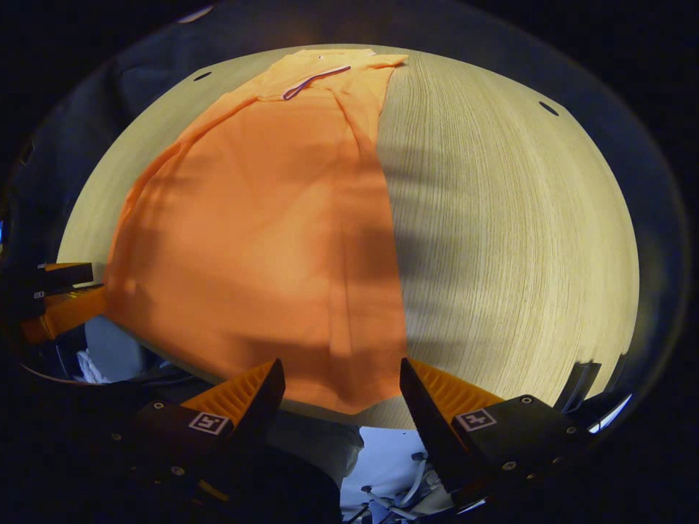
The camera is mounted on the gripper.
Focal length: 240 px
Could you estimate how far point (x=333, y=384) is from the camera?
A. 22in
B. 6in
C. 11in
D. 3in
B. 6in
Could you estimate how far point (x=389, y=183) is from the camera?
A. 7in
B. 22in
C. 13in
A. 7in
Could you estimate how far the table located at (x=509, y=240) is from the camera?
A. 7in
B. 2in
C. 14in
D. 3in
A. 7in
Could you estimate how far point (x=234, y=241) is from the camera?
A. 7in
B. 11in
A. 7in
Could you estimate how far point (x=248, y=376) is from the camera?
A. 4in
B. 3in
A. 4in
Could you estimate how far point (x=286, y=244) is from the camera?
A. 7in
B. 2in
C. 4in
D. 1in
A. 7in
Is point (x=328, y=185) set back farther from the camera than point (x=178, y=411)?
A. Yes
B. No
A. Yes
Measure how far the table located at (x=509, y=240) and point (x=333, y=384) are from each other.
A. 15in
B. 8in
B. 8in
